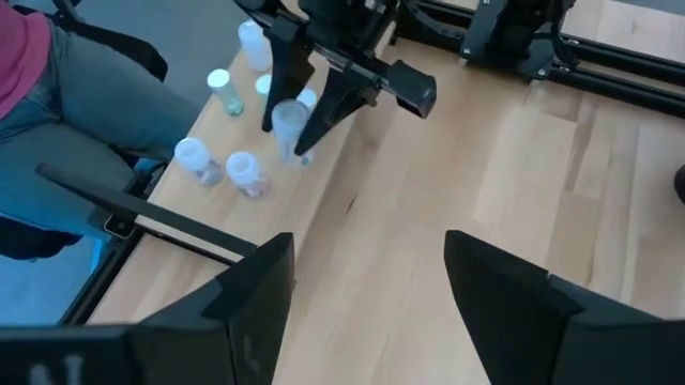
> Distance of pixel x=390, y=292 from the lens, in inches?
15.8 inches
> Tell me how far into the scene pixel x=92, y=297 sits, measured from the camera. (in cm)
41.6 centimeters
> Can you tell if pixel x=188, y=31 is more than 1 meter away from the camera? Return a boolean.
True
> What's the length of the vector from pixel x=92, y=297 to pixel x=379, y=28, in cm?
45.1 centimeters
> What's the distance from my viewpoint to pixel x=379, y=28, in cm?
26.6 centimeters
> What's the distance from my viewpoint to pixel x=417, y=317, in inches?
15.3 inches
